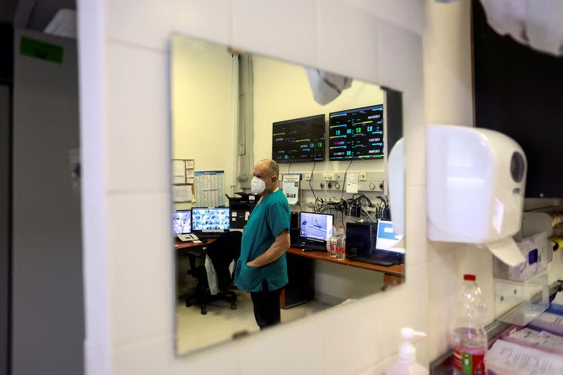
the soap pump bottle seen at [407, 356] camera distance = 0.960 m
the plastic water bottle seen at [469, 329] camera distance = 1.176 m
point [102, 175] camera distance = 0.703 m
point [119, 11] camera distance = 0.709 m
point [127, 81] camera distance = 0.716 m
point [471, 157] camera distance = 1.026 m
